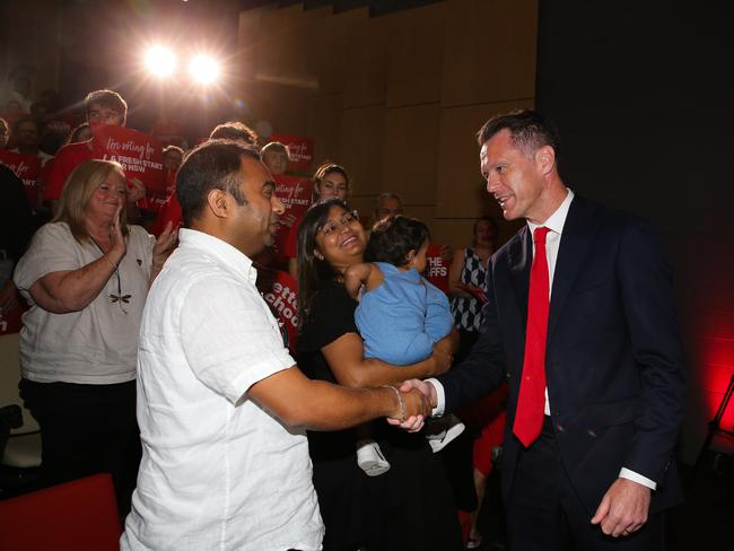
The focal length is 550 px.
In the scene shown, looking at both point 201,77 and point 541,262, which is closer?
point 541,262

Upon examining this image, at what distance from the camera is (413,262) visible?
9.39 feet

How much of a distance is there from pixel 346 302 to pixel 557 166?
965 millimetres

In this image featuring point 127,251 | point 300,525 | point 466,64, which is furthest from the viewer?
point 466,64

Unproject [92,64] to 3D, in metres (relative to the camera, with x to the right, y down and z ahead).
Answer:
(-5.00, -3.83, 10.05)

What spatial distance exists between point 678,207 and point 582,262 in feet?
13.5

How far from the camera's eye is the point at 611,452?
5.53 feet

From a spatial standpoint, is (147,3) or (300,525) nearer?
(300,525)

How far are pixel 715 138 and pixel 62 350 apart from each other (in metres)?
5.38

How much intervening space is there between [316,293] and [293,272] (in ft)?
5.13

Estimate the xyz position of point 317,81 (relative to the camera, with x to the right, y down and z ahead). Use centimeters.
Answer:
(-80, -315, 898)

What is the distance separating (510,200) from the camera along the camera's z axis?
193 centimetres

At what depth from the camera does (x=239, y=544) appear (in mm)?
1332

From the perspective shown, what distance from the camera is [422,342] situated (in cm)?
243

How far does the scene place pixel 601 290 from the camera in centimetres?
172

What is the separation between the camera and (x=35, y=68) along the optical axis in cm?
940

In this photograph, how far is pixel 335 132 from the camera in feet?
28.7

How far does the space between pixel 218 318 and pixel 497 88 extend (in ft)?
20.1

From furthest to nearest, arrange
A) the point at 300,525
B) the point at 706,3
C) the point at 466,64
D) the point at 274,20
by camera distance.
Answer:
the point at 274,20 → the point at 466,64 → the point at 706,3 → the point at 300,525

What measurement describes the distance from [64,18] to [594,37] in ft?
30.0

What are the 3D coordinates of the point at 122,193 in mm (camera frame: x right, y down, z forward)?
(-1212, -406, 2738)

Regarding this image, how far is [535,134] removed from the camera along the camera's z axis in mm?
1930

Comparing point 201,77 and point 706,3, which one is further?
point 201,77
